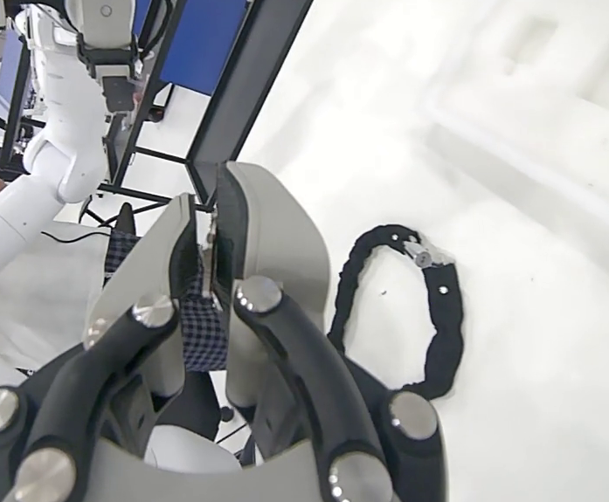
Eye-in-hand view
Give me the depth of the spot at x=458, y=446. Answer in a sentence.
The camera sees the spot at x=458, y=446 at a depth of 46.1 cm.
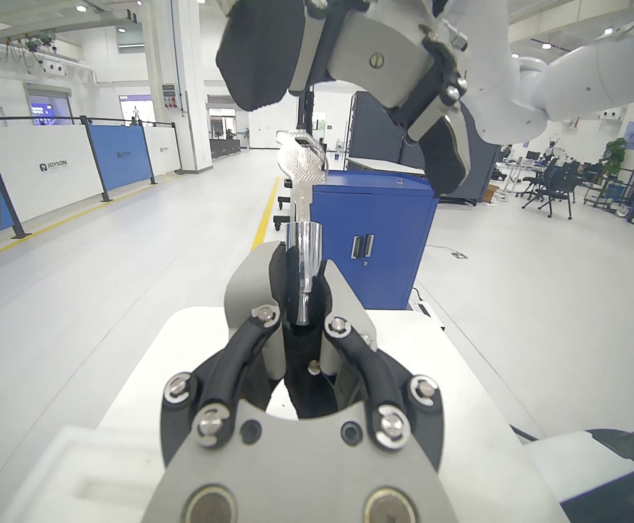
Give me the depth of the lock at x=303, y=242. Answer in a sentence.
The camera sees the lock at x=303, y=242 at a depth of 11.7 cm.
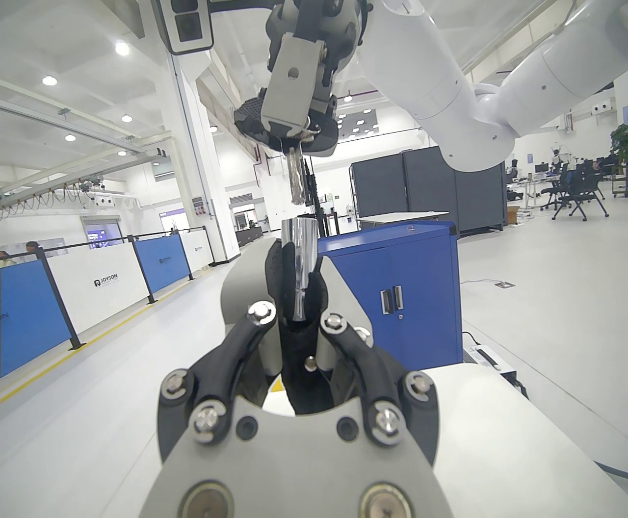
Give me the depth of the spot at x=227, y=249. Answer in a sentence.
The camera sees the spot at x=227, y=249 at a depth of 610.8 cm.
